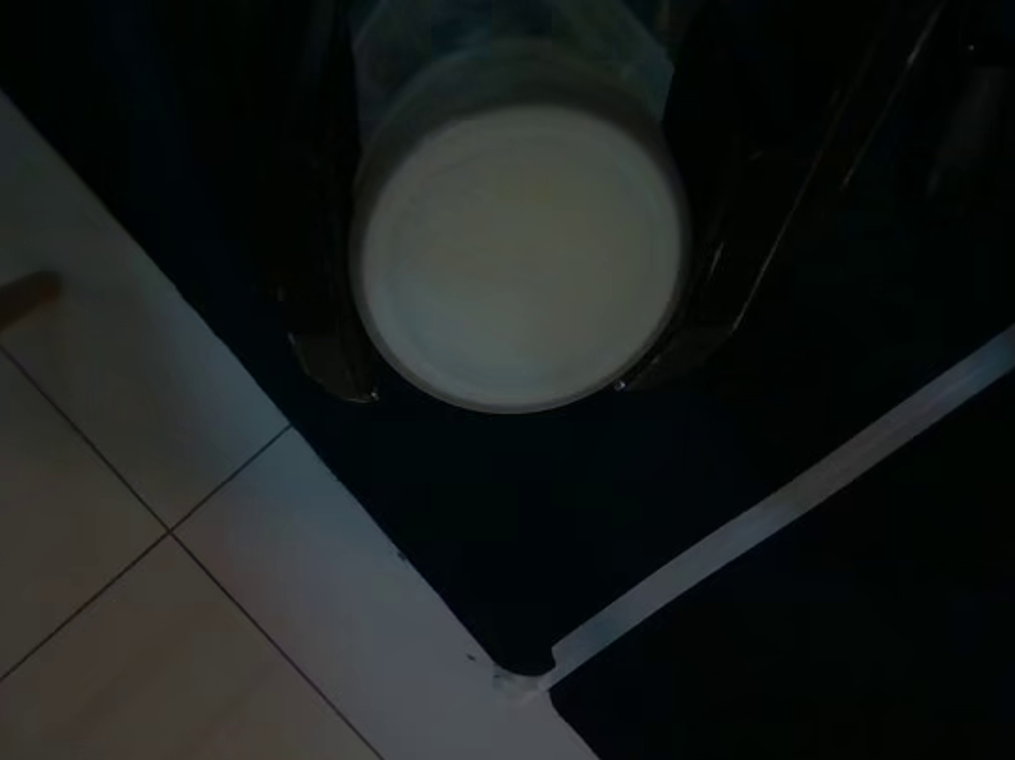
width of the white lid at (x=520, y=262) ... 1.2 inches
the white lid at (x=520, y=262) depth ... 2.8 inches
